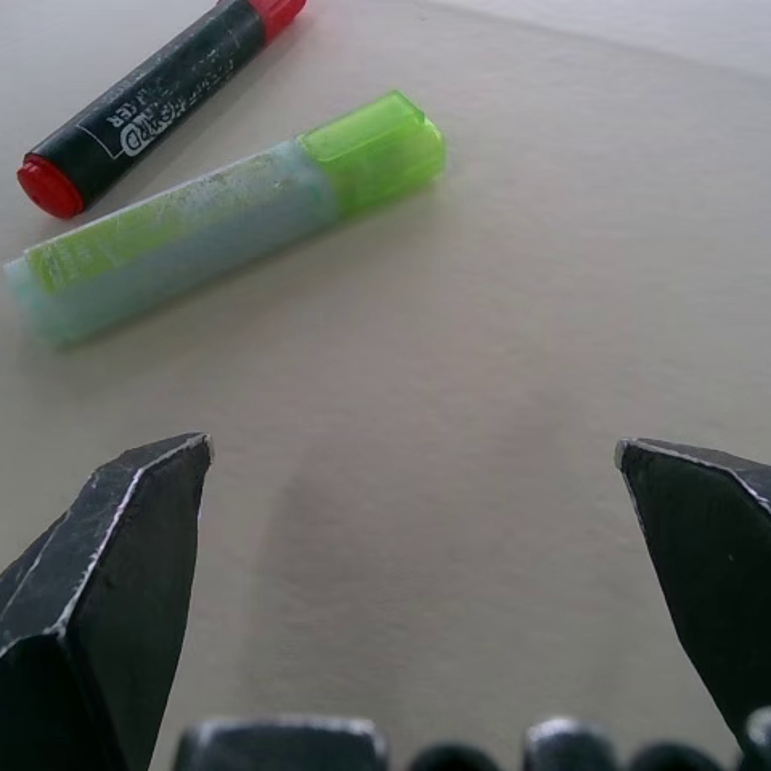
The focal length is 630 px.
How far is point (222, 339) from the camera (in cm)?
14.4
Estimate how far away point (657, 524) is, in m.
0.091
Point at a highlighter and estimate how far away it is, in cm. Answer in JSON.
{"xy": [89, 280], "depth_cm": 14.4}
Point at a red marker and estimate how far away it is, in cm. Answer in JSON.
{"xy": [71, 169], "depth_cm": 16.2}
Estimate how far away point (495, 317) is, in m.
0.143
